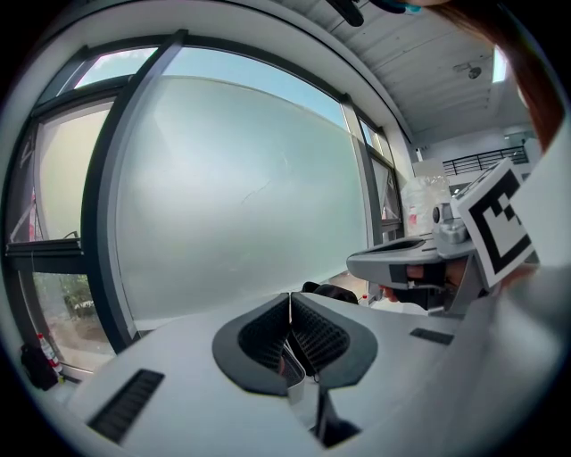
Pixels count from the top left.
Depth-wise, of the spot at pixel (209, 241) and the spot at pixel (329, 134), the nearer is the spot at pixel (209, 241).
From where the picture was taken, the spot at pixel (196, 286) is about 44.8 centimeters away.
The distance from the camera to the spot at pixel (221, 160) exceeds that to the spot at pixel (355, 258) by 38.4 centimeters.
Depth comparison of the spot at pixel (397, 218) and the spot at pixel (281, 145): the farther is the spot at pixel (397, 218).
